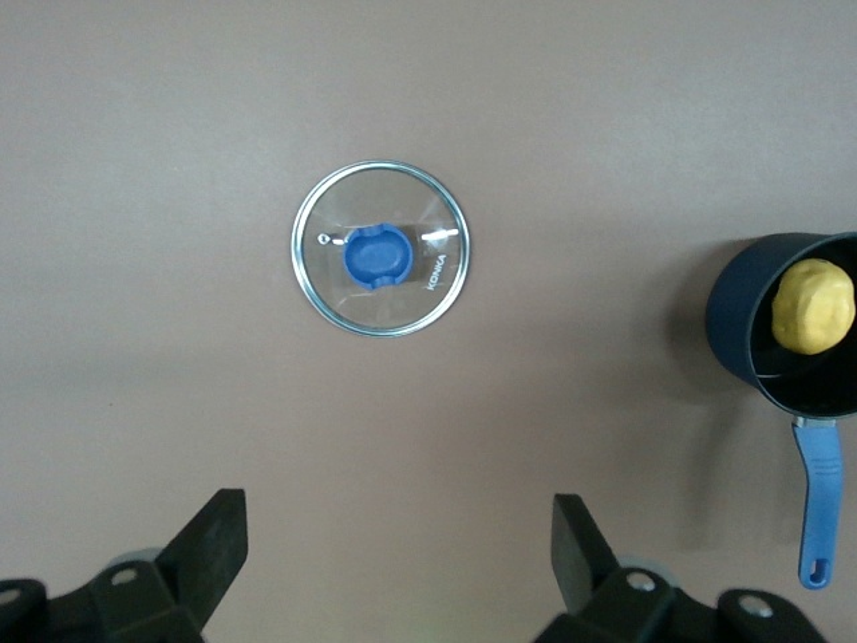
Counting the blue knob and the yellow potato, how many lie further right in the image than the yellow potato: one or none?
none

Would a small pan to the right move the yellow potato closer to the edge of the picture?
no

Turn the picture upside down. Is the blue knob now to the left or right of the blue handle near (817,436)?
right

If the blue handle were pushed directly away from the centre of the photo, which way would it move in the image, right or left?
right

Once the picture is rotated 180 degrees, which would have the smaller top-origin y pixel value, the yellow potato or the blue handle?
the blue handle

